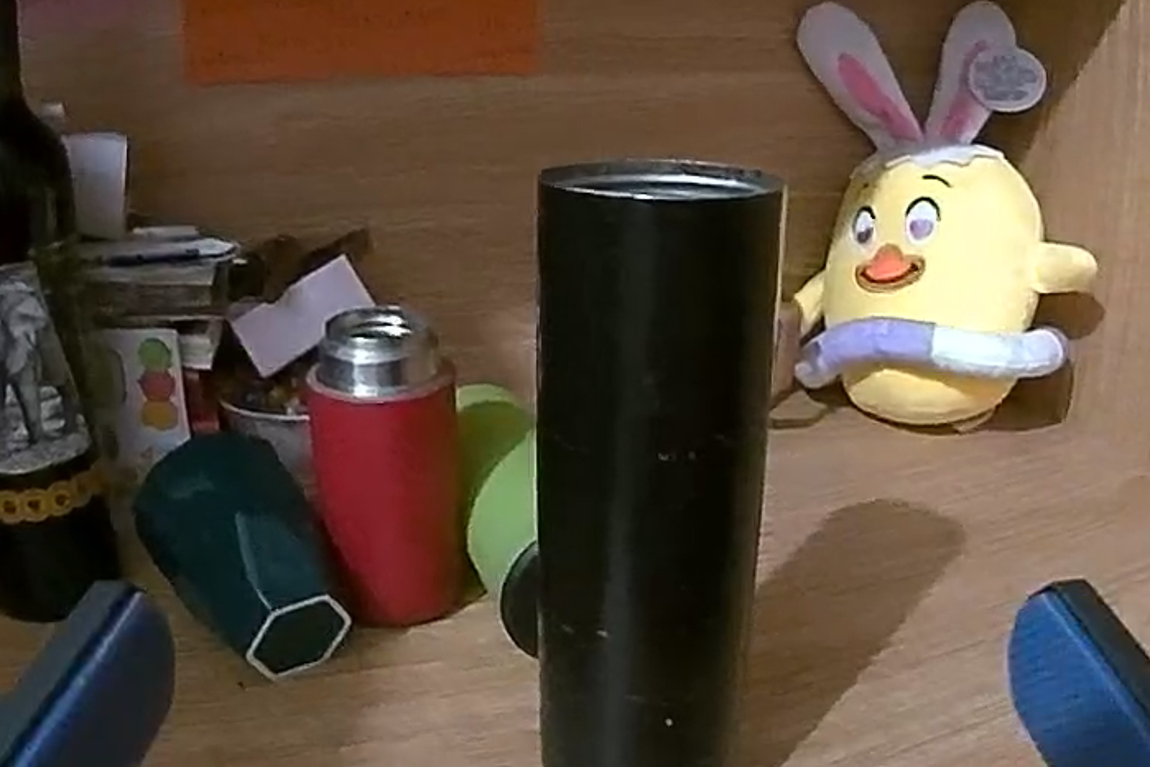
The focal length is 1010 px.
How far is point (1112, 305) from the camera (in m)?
0.574
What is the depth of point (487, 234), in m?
0.618
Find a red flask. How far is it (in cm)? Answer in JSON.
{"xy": [382, 484], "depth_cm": 38.8}
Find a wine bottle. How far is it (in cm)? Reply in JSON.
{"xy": [2, 293], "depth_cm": 34.4}
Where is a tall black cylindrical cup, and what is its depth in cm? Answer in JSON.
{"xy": [652, 501], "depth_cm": 25.0}
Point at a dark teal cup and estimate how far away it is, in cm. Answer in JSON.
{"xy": [247, 557], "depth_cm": 36.4}
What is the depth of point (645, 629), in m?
0.262
